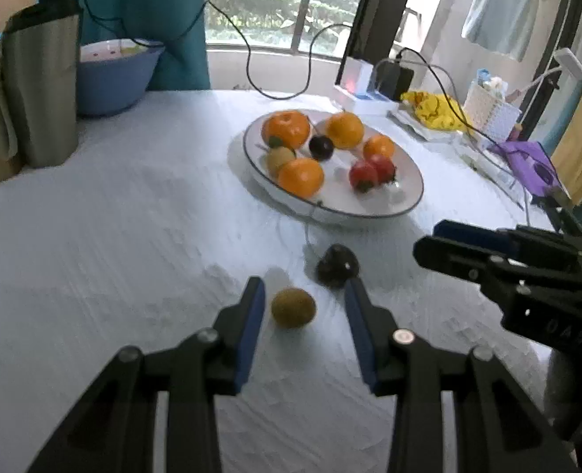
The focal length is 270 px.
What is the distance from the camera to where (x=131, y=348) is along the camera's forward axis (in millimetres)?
69

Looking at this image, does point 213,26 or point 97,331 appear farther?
point 213,26

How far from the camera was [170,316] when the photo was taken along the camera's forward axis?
0.460 ft

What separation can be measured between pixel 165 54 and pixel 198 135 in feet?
0.53

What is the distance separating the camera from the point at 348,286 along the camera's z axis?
115 millimetres

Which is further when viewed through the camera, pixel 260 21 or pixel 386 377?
pixel 260 21

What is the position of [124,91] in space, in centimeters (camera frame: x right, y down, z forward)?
(-20.2, -16.7, 24.3)

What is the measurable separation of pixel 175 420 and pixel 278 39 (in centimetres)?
204.2

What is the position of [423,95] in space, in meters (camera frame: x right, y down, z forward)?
(0.219, -0.230, 0.362)

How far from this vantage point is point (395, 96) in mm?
401

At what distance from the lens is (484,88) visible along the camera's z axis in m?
0.37

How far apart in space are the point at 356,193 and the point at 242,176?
4.11 inches

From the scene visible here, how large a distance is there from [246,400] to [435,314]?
0.14 m

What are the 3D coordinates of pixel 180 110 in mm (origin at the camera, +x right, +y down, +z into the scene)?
(-142, -157, 297)

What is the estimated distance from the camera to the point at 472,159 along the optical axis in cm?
36.7

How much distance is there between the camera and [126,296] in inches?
5.51

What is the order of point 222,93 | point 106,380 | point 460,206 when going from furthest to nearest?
point 222,93
point 460,206
point 106,380

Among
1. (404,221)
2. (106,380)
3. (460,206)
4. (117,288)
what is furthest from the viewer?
(460,206)

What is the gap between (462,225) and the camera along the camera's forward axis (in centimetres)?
14.8

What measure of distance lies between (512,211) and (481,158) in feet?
0.34

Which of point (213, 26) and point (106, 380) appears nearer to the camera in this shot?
point (106, 380)

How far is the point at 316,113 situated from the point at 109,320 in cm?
28.7

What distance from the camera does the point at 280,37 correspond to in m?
1.51
